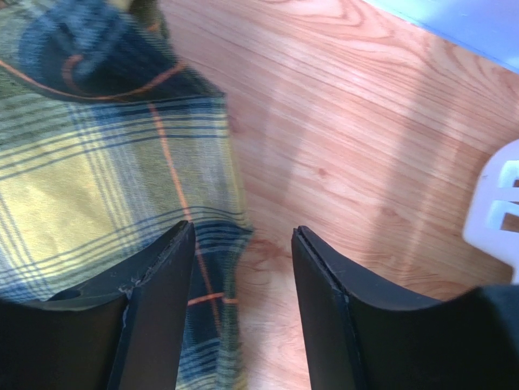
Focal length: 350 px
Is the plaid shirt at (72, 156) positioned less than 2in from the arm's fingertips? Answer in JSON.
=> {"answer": false}
